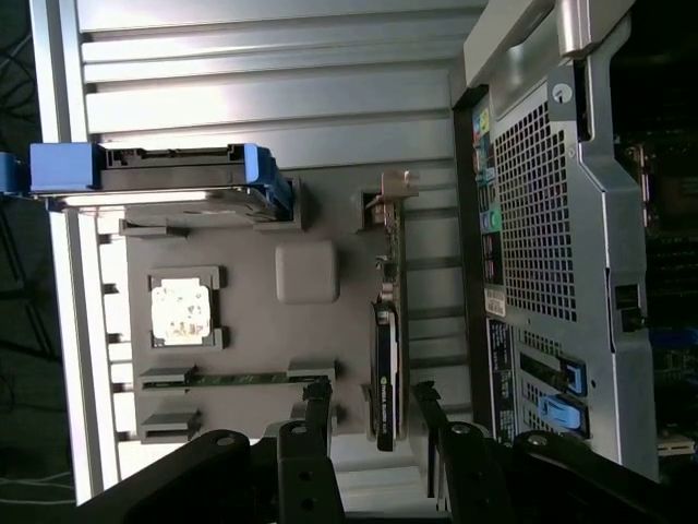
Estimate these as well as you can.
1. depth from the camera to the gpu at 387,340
Measured from the camera, the gpu at 387,340 is 264 mm away.
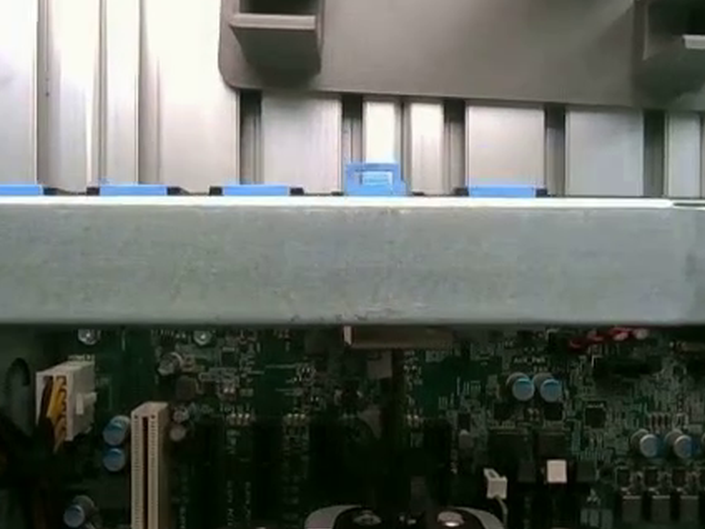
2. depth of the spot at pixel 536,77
Measured from the camera, the spot at pixel 536,77 is 255 mm away.
